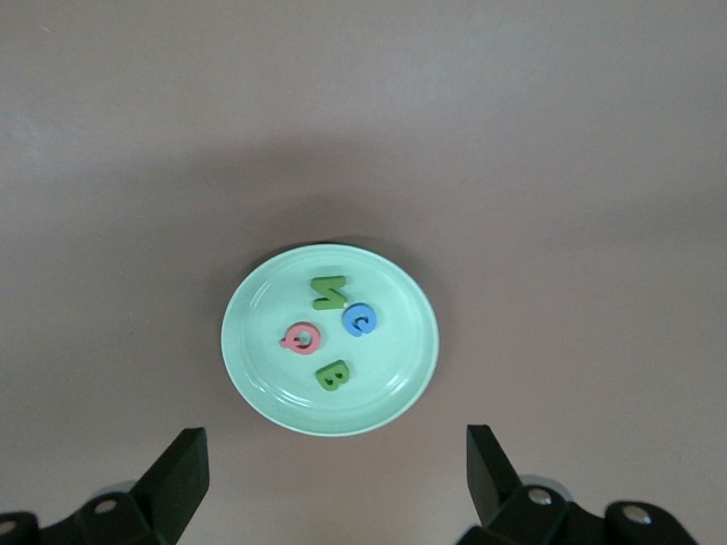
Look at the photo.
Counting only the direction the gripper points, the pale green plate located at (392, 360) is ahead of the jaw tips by twenty-six centimetres.
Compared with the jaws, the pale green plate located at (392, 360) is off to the right.
